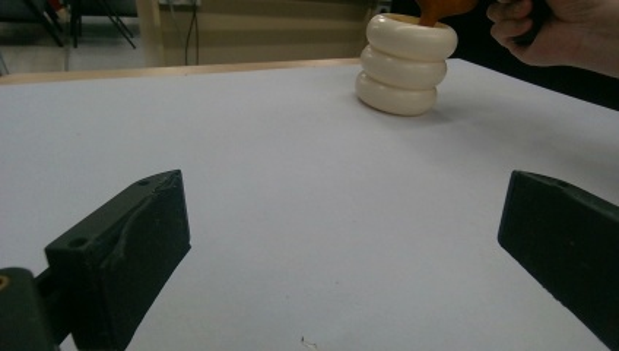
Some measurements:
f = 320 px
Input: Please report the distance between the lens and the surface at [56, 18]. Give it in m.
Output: About 2.872 m.
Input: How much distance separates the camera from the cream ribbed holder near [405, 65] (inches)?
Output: Maybe 13.7 in.
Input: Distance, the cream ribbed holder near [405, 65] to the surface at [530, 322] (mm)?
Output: About 270 mm, straight-line.
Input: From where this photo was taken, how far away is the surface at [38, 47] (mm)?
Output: 2541 mm from the camera.
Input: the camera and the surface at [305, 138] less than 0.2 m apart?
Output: no
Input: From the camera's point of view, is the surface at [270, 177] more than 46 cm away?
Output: no
